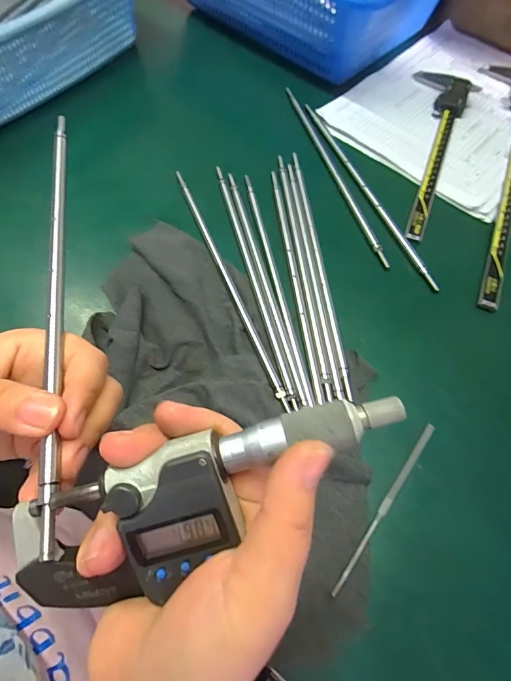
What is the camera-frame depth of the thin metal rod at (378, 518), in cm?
26.5
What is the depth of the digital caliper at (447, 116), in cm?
42.9
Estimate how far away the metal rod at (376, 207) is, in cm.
40.2
